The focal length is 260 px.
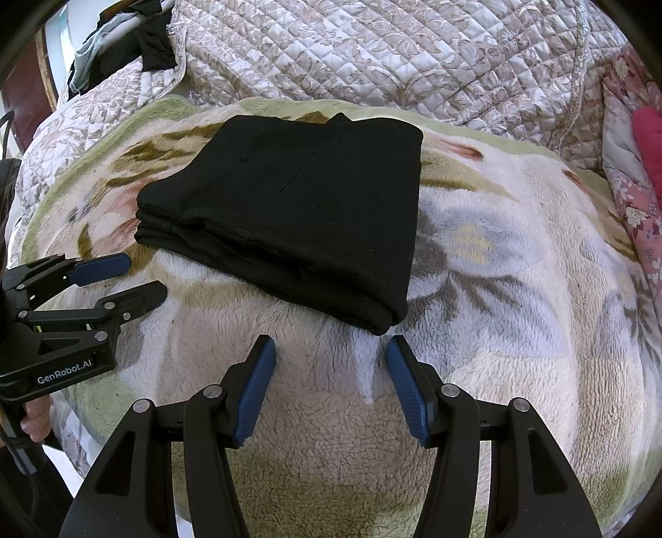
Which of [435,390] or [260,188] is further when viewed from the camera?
[260,188]

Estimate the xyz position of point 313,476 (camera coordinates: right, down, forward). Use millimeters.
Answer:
(-7, 85, 85)

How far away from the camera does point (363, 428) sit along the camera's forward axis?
0.317ft

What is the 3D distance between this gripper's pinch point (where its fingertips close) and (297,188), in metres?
0.099

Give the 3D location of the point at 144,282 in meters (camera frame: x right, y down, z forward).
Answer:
(-0.135, 0.004, 0.151)

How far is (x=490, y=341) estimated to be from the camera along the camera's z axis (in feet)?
0.375

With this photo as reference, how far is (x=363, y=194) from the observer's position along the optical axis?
0.475 ft

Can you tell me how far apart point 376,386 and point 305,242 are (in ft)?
0.243

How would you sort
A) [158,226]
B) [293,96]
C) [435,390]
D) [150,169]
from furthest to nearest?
1. [293,96]
2. [150,169]
3. [158,226]
4. [435,390]

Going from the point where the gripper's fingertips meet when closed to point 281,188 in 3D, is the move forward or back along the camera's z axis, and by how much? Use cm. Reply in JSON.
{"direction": "forward", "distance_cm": 2.7}

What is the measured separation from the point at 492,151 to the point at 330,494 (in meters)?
0.364

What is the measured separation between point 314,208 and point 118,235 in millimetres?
223

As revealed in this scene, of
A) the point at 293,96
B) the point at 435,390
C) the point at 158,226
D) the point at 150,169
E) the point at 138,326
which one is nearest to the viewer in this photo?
the point at 435,390

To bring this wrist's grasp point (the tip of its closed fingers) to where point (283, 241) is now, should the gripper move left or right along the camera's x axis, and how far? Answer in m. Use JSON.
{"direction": "left", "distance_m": 0.022}

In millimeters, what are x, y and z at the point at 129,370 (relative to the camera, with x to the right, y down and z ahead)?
(-121, 56, 112)

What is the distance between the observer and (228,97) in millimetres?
399

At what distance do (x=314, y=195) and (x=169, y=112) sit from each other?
455 millimetres

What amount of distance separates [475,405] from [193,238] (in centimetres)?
16.4

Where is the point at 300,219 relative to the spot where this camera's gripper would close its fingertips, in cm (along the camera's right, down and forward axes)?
(-1.6, -6.7, 0.1)

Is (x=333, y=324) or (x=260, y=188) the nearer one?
(x=333, y=324)

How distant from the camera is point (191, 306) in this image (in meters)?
0.136

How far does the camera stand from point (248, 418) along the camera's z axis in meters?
0.069

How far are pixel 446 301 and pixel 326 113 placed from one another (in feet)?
1.008

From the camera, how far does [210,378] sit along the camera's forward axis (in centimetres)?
11.1

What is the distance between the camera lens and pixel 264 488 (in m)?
0.081

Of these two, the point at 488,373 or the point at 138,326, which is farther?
the point at 138,326

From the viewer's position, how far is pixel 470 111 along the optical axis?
0.294 m
